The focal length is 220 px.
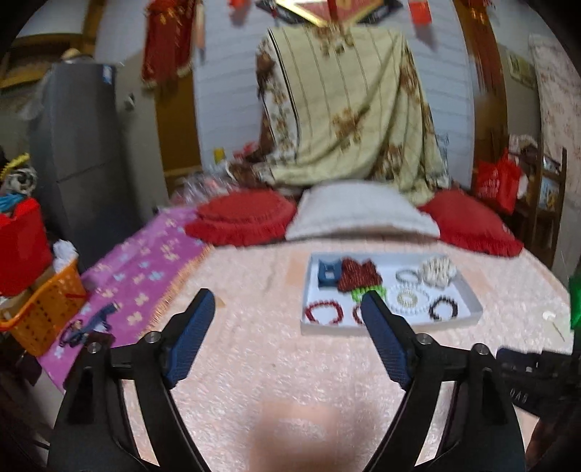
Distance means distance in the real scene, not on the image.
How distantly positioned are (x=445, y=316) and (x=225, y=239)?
55.4 centimetres

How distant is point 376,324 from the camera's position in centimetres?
9.1

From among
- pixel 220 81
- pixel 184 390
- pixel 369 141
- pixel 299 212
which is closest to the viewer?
pixel 184 390

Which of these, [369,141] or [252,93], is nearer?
[369,141]

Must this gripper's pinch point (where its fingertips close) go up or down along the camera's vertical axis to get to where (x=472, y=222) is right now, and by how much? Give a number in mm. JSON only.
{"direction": "up", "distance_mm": 82}

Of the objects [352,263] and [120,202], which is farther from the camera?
[120,202]

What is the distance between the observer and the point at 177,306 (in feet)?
1.305

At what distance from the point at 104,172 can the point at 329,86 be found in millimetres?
1379

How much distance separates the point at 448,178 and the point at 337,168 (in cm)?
66.9

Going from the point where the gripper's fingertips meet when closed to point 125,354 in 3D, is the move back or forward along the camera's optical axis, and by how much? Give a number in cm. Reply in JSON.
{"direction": "back", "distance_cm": 7.1}

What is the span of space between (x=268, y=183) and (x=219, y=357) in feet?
2.737

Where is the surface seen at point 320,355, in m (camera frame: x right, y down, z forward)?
(0.047, 0.171, 0.291)

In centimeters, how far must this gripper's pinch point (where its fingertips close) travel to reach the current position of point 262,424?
20.3

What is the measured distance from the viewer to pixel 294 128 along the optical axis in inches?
42.14

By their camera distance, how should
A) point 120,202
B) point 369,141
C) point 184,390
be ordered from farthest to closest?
point 120,202 → point 369,141 → point 184,390

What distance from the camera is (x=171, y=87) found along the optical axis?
1.067m

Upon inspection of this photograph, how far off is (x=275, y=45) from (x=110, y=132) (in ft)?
3.661

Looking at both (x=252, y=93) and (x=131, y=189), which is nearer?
(x=252, y=93)

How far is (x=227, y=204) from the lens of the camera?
0.674 meters

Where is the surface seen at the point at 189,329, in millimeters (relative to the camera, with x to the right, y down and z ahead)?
(-39, 37, 79)

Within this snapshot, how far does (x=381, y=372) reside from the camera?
0.823 feet

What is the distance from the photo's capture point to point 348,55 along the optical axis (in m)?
0.811

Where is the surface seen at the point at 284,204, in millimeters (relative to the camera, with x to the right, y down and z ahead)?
(-9, -98, 659)

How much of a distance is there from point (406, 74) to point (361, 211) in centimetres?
87.8

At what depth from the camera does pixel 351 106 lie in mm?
917

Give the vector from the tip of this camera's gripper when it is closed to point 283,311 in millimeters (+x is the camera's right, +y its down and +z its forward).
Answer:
(-8, 95, 251)

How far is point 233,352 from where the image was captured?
30.4cm
